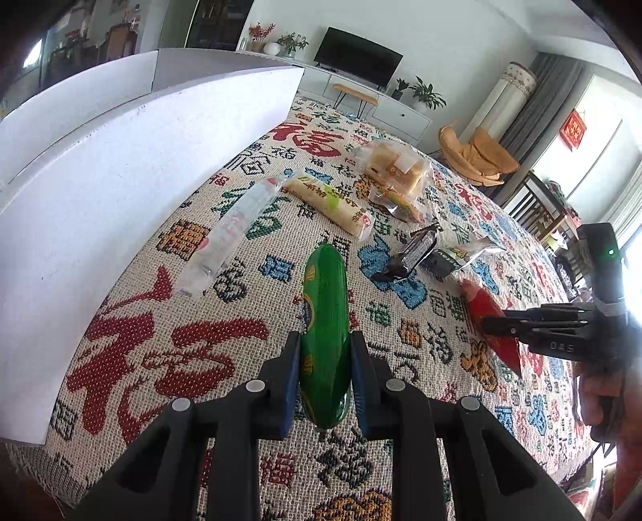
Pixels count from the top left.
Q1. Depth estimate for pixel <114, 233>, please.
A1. 4.0 in or so.

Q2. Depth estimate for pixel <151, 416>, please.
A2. 3.5 in or so.

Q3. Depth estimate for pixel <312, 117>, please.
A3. 15.9 in or so.

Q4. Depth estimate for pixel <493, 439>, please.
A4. 1.8 in or so.

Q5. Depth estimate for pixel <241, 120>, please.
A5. 7.8 in or so.

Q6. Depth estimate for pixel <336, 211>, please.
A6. 8.7 in or so.

